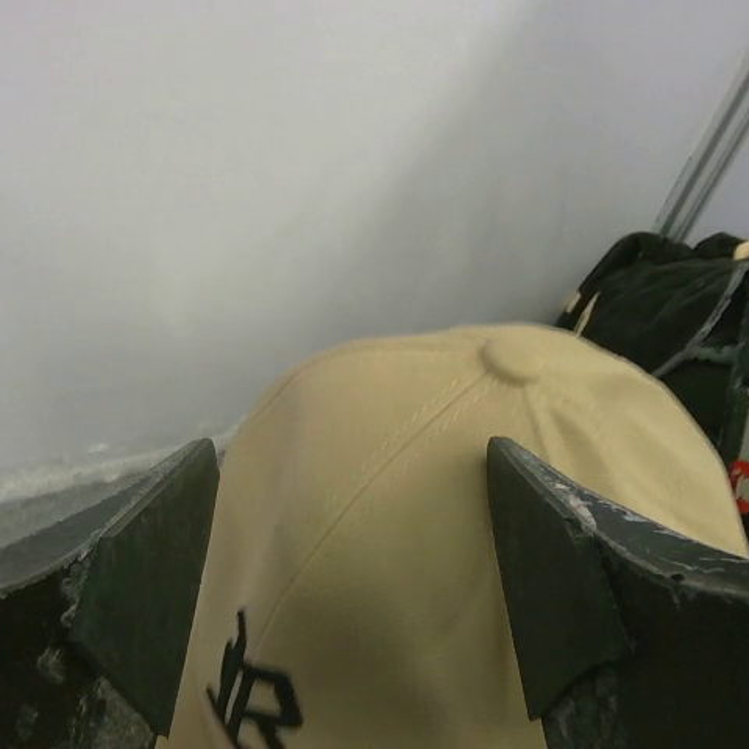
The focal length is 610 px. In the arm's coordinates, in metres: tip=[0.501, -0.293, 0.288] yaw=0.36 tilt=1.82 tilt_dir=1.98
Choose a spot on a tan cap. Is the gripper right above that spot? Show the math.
Tan cap: pixel (351, 628)
Going straight down, the gripper lands at: (345, 469)
Error right in the image ~ 0.007 m
Error up in the image ~ -0.027 m
Image right, in the arm's axes = (cos(yaw), sin(yaw)) = (cos(0.36), sin(0.36)) = (0.936, 0.352)
Image up, in the arm's axes = (-sin(yaw), cos(yaw)) = (-0.352, 0.936)
Move = error right * image right + error up * image up = 0.007 * (0.936, 0.352) + (-0.027) * (-0.352, 0.936) = (0.016, -0.023) m
Goal = tip + move = (0.501, -0.293) + (0.016, -0.023) = (0.517, -0.316) m
Distance to move = sqrt(0.016**2 + (-0.023)**2) = 0.028 m
Lined up (within 0.02 m)? 0.028 >= 0.02, so no
